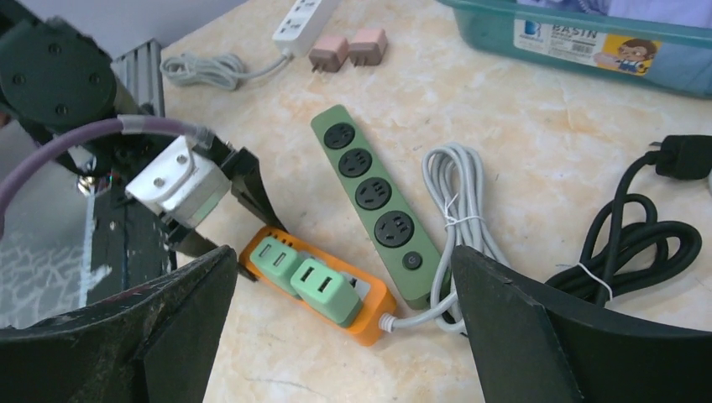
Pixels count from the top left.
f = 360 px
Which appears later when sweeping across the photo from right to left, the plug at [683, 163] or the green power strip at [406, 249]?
The green power strip.
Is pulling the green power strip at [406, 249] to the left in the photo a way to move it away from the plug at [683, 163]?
Yes.
